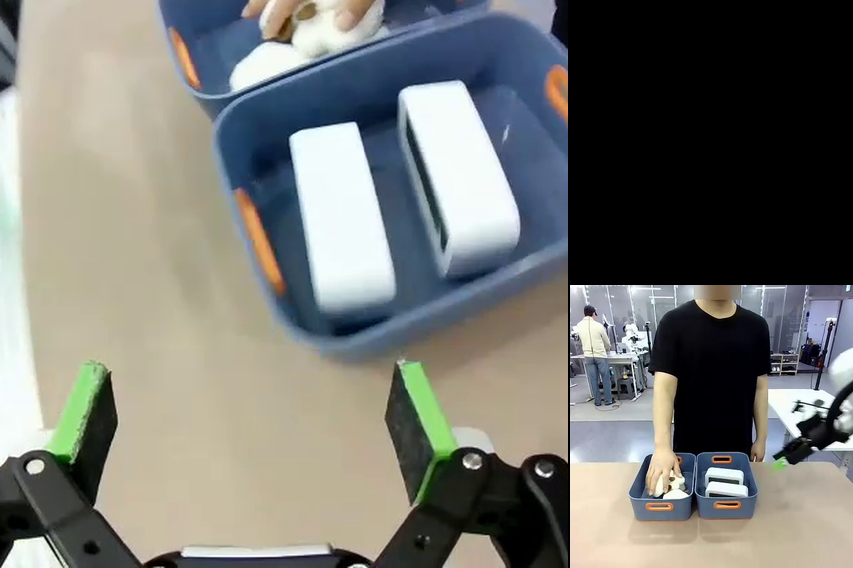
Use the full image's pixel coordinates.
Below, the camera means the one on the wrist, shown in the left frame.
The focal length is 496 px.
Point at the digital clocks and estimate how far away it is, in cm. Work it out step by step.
Position in the image: (341, 223)
Opposite edges: (303, 225), (381, 212)
Span in the image = √((381 - 303)² + (225 - 212)²) = 79 px
True span ≈ 5.0 cm
Distance from the camera = focal length · true span / span in the image = 496 · 5.0 / 79 = 31.4 cm
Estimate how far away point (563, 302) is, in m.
0.310
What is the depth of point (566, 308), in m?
0.308
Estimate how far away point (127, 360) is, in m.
0.399
